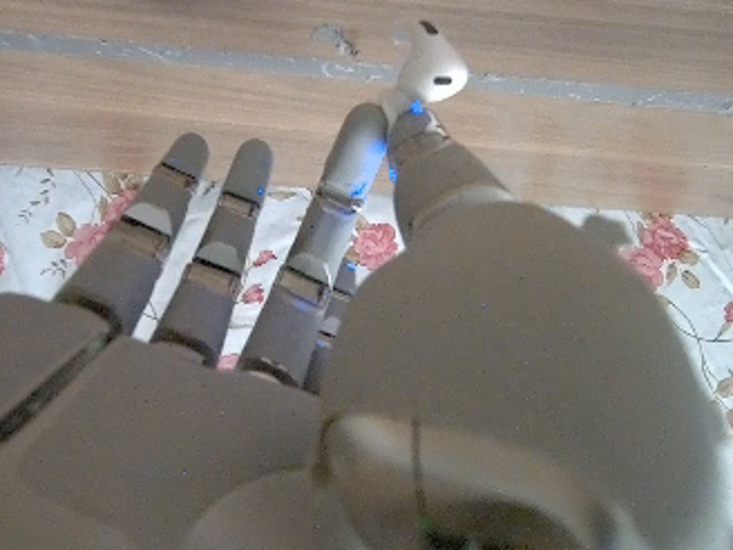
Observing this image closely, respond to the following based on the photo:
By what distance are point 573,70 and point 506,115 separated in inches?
2.40

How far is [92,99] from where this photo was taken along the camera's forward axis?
11.28 inches

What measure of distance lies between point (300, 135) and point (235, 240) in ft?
0.720

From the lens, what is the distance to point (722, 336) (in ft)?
2.000

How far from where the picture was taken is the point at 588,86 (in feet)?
0.893

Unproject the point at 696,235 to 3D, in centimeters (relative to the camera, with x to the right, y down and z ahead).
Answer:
(36.5, -4.3, 61.1)

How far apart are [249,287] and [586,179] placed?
1.085 ft

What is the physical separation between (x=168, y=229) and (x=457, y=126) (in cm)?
24.4

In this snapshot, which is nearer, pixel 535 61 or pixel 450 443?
pixel 450 443

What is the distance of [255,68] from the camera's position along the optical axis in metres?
0.248

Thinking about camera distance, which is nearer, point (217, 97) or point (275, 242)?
point (217, 97)

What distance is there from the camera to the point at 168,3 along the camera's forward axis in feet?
0.632

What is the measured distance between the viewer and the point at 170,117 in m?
0.316

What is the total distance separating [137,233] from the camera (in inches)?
4.68

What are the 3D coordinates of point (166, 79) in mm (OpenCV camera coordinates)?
(-112, -101, 260)

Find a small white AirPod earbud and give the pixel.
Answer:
(430, 61)

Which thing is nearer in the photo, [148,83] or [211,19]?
[211,19]

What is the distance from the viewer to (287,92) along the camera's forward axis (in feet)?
0.914
